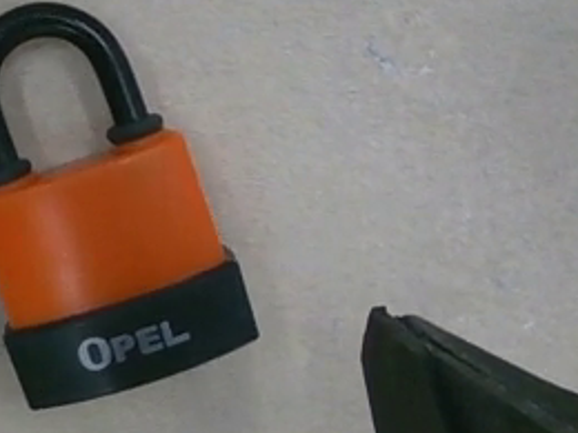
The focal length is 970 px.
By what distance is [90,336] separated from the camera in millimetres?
174

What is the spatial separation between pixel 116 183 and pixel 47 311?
0.027 m

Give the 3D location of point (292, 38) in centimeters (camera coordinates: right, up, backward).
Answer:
(0.0, 3.5, -19.3)

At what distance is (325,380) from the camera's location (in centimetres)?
21.5

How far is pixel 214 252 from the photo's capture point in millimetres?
183

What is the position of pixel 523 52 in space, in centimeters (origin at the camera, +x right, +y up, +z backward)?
(4.7, 3.4, -20.6)

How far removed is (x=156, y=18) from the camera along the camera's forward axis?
0.186 metres

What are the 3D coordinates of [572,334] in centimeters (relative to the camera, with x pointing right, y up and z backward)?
(5.9, -2.5, -22.5)

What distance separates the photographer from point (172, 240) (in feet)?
0.582

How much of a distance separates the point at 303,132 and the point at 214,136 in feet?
0.060

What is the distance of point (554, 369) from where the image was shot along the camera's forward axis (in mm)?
227

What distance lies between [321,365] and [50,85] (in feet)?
0.272

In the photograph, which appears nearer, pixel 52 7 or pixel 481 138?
pixel 52 7

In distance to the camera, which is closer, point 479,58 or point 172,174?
point 172,174

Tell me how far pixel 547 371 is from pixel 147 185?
0.103 m

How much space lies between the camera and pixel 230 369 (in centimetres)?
20.9

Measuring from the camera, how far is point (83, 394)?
0.579 feet

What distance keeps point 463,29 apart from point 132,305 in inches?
3.43

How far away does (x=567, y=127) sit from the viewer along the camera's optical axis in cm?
21.2

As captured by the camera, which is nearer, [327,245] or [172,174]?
[172,174]

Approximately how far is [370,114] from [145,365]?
0.225ft
